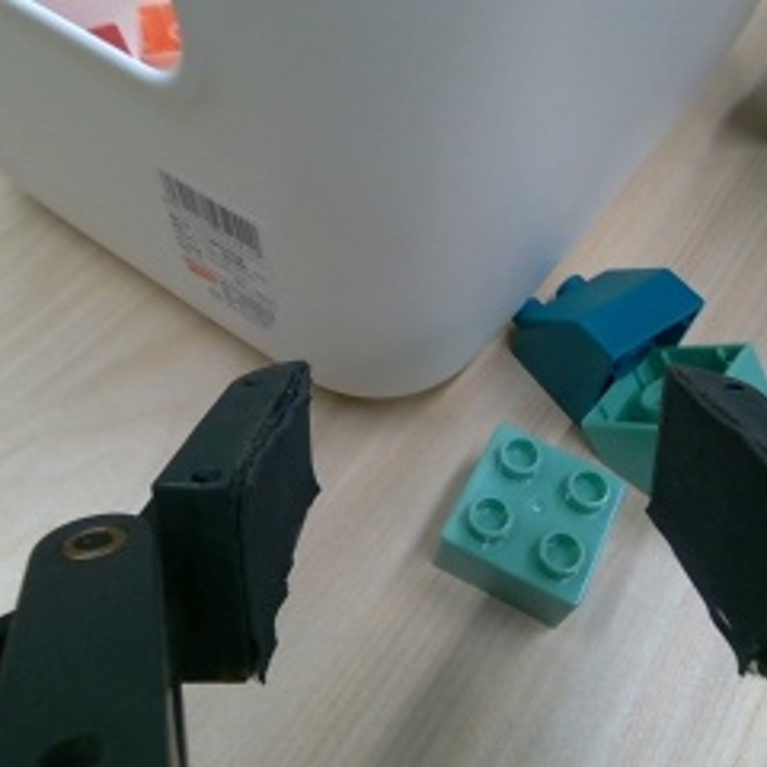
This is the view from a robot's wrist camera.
Mirror this picture across its horizontal midline: is the dark teal brick seen at (605,330) now left or right of centre?
Options: right | left
Answer: right
If the light green four-stud brick seen at (532,522) had to be moved to sit on the centre marker, should it go right or left?
Options: right | left
Answer: left
